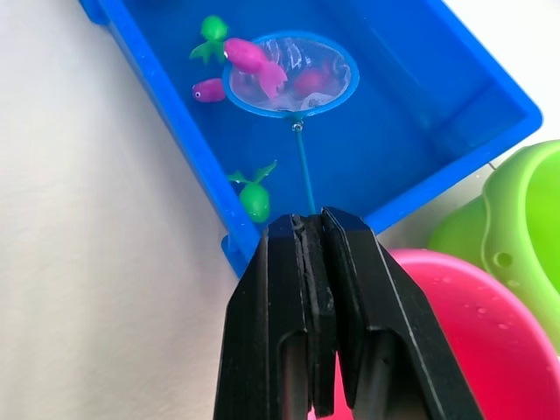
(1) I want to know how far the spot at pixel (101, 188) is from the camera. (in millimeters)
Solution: Close to 214 mm.
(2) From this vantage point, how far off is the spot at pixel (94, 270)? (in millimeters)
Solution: Depth: 197 mm.
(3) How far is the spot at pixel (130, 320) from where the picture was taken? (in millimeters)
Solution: Its depth is about 192 mm.
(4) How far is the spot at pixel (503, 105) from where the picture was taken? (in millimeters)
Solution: It's about 217 mm away.
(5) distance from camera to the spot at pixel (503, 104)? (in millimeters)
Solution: It's roughly 216 mm from the lens.
